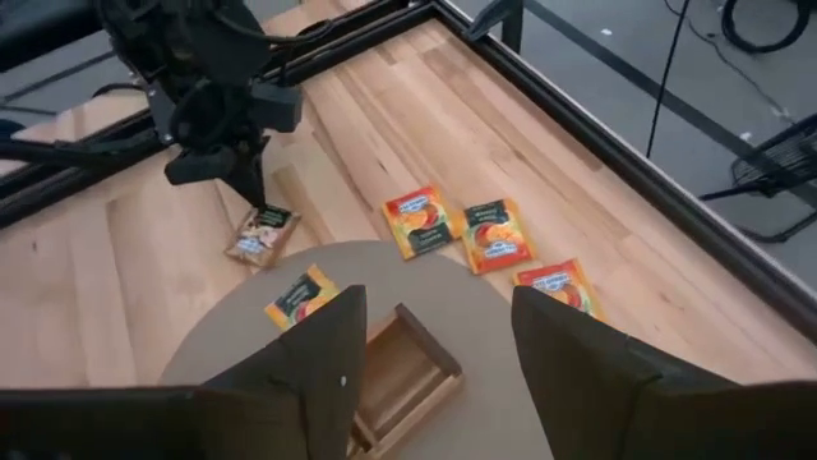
> Would a 4 centimetres slot accommodate the orange sachet at (498, 244) widthwise?
[a] No
[b] Yes
[a] No
